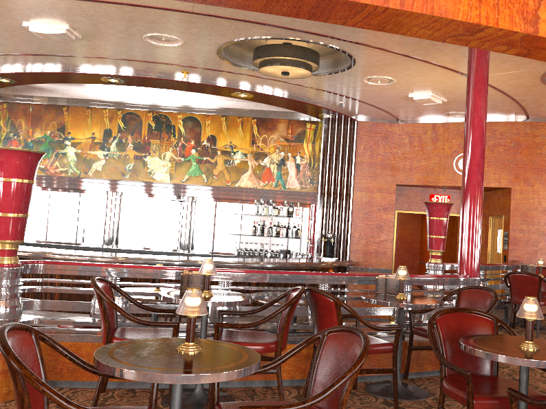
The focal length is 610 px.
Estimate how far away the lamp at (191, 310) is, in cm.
247.1
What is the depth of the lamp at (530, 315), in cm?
301.4
